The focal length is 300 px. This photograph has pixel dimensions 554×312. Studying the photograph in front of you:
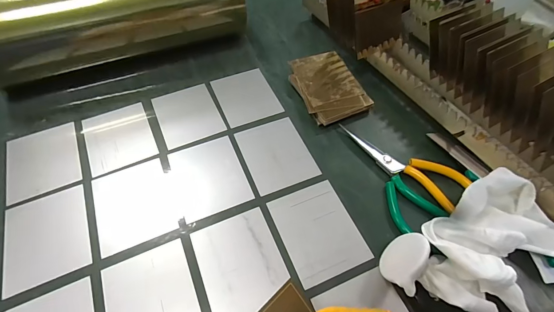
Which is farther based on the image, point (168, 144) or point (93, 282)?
point (168, 144)

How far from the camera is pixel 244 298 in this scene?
28.7 cm

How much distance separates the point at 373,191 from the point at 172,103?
0.29 meters

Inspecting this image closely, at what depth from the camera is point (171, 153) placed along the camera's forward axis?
0.38m

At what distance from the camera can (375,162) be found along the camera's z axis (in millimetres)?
369

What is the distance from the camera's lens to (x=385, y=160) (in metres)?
0.36

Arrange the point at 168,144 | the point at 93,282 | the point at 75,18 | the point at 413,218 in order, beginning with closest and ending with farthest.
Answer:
1. the point at 93,282
2. the point at 413,218
3. the point at 168,144
4. the point at 75,18

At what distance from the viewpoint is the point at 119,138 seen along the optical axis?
15.24 inches

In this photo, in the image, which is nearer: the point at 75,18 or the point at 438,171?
the point at 438,171

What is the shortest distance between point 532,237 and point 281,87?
0.34m

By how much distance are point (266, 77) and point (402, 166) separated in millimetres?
233

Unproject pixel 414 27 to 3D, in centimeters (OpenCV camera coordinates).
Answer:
(22.3, -20.7, 48.4)

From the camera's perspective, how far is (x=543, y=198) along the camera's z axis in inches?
12.23

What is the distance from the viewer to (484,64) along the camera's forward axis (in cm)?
33.6

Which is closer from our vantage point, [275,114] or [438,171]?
[438,171]

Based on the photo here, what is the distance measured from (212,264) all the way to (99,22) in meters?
0.41

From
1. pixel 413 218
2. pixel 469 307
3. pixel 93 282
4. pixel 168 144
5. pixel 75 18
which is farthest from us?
pixel 75 18

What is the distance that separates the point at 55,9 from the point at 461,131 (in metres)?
0.56

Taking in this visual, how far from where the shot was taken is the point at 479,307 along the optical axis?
0.862 ft

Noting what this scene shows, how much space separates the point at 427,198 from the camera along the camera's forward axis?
0.35 metres

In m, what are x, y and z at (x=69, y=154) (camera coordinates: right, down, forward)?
(-0.256, -0.002, 0.370)

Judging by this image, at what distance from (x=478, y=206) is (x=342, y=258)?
0.15 m

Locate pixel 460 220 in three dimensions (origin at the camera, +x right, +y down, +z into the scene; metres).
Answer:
(0.196, 0.069, 0.321)
